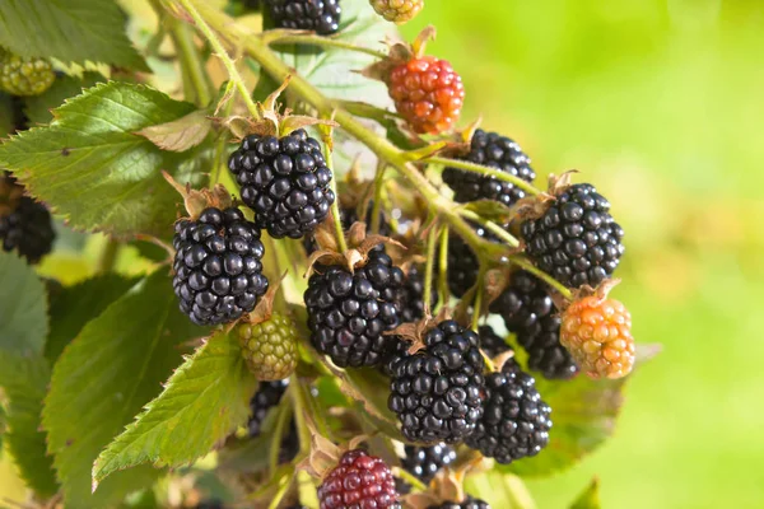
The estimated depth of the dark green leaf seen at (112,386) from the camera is 28 centimeters.
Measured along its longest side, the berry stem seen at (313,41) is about 3 centimeters.
